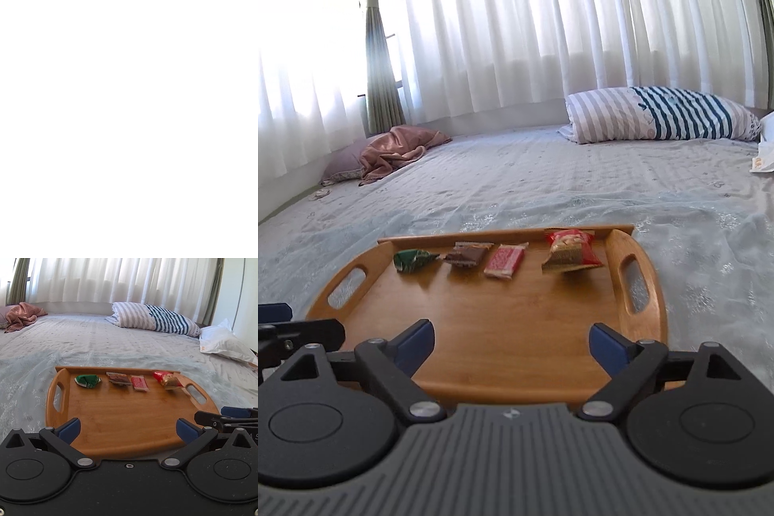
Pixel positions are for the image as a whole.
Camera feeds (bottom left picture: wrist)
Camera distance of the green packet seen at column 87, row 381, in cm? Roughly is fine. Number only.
32
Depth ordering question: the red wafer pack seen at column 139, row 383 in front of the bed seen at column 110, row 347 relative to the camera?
yes
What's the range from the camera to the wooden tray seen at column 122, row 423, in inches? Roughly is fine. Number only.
10
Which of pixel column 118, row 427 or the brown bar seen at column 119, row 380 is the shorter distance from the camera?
pixel column 118, row 427
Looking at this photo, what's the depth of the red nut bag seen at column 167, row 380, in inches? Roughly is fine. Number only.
14
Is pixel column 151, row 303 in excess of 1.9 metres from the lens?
no
